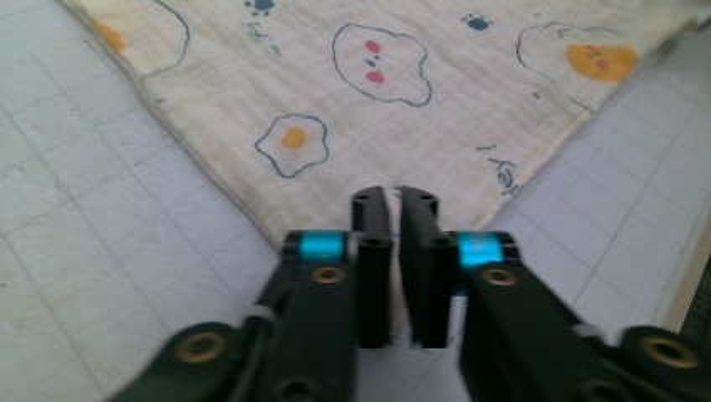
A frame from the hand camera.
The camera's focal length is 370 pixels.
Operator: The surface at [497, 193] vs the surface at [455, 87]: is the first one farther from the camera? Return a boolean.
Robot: false
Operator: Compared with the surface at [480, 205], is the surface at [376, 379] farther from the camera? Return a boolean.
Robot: false
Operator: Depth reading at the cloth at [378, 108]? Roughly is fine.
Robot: ~164 millimeters
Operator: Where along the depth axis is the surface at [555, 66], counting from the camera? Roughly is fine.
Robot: ~200 millimeters
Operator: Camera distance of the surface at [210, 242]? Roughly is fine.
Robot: ~122 millimeters
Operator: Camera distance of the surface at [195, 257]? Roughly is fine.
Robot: ~119 millimeters
